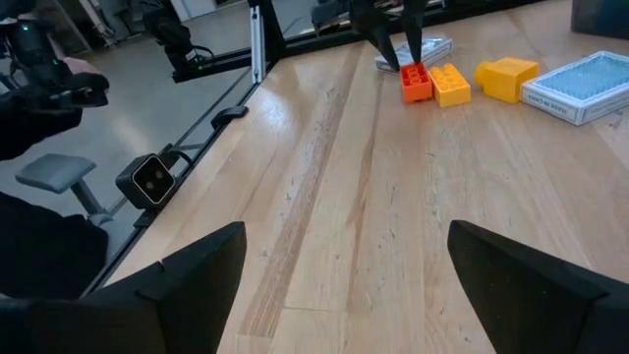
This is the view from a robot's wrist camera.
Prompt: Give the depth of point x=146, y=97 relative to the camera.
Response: About 137.2 in

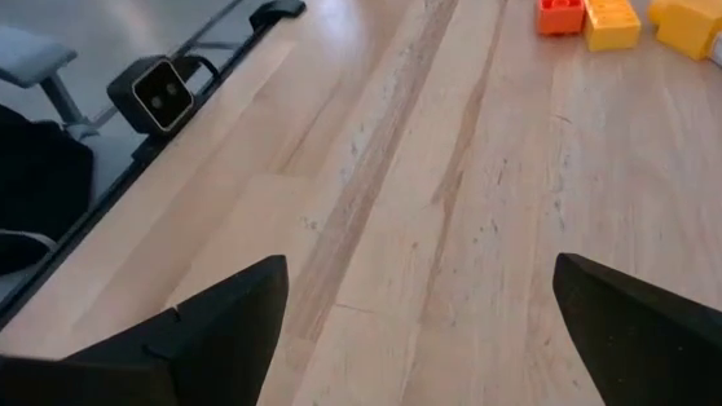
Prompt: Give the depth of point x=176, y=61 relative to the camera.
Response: About 13.6 in

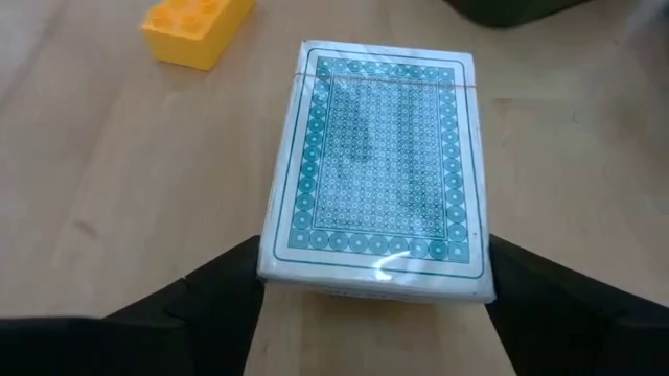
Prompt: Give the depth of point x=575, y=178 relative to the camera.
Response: About 6.0 in

